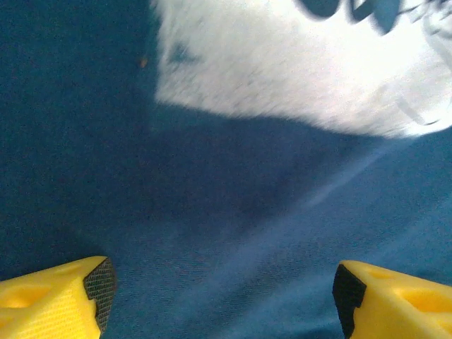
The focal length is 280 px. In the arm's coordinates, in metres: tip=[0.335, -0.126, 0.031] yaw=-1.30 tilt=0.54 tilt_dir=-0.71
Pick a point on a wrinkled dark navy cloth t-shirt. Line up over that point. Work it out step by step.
Wrinkled dark navy cloth t-shirt: at (224, 220)
Going straight down, the gripper lands at: (205, 254)
Offset right in the picture: about 0.009 m
Offset up in the picture: about 0.012 m
Picture right, in the arm's axes = (cos(yaw), sin(yaw)) = (cos(-1.30), sin(-1.30)) = (0.267, -0.964)
Picture up, in the arm's axes = (-sin(yaw), cos(yaw)) = (0.964, 0.267)
Move = offset right * picture right + offset up * picture up = 0.009 * (0.267, -0.964) + 0.012 * (0.964, 0.267) = (0.014, -0.005) m
Target = tip + move = (0.335, -0.126) + (0.014, -0.005) = (0.349, -0.131) m
Distance to move = sqrt(0.014^2 + (-0.005)^2) = 0.015 m
Lined up before moving (within 0.02 m)? 0.015 < 0.02, so yes
